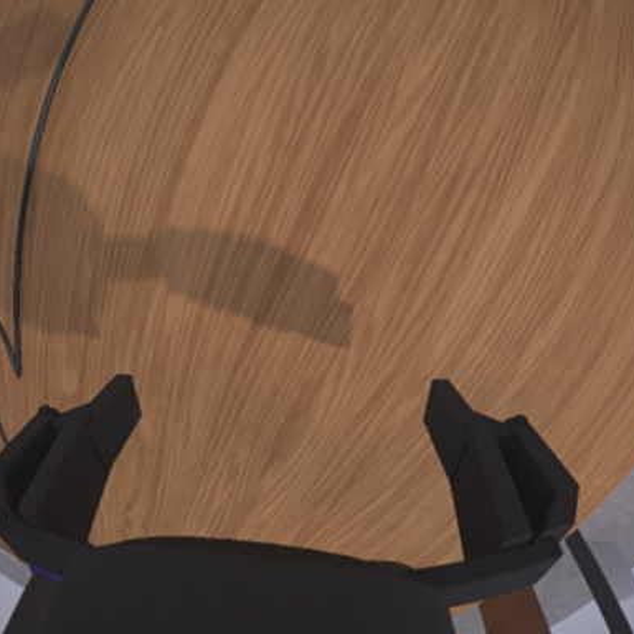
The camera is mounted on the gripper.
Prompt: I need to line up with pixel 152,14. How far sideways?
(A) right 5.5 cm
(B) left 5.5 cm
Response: B

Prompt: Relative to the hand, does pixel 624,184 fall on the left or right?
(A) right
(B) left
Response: A

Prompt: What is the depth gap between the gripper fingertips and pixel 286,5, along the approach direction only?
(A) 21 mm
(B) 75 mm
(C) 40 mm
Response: C

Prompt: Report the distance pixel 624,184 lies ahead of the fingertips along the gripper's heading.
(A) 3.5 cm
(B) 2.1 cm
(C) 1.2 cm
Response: A

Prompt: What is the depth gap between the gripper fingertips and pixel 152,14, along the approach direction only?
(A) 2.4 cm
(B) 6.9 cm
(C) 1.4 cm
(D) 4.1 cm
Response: D

